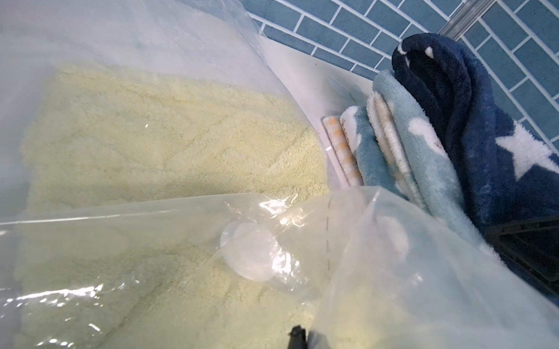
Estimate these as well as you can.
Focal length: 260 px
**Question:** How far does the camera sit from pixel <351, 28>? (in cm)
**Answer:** Somewhere near 51.6 cm.

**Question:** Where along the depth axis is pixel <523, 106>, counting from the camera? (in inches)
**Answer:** Depth: 18.4 in.

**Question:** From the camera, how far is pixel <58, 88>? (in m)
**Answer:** Pixel <58, 88> sits about 0.210 m away.

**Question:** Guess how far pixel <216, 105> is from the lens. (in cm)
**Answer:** Maybe 24.5 cm.

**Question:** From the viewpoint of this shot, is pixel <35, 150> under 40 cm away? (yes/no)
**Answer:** Yes

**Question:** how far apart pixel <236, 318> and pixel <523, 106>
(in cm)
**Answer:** roughly 63.3 cm

